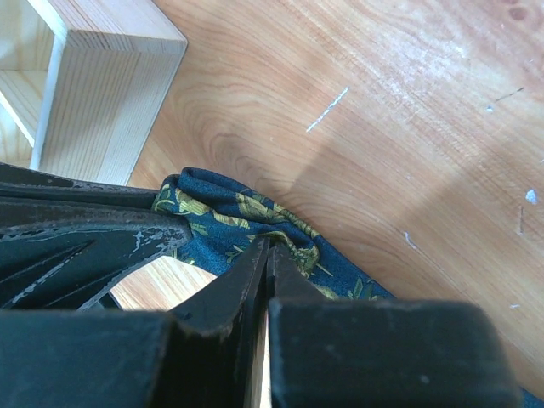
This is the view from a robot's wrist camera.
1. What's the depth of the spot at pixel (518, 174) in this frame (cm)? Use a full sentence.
Relative to the camera, the spot at pixel (518, 174) sits at a depth of 10.4 centimetres.
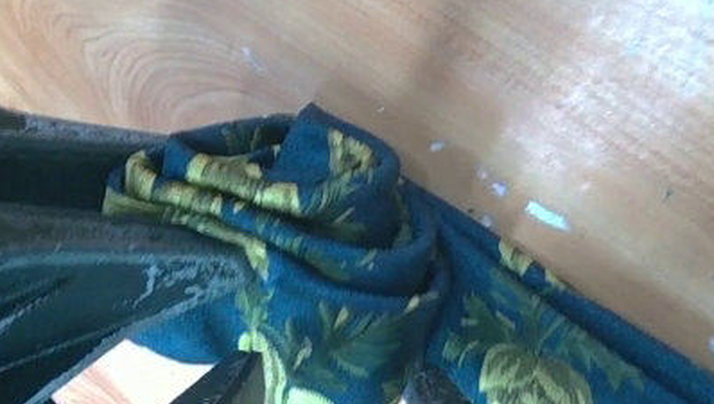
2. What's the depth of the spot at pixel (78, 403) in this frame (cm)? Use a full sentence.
Relative to the camera, the spot at pixel (78, 403) sits at a depth of 30.6 centimetres.
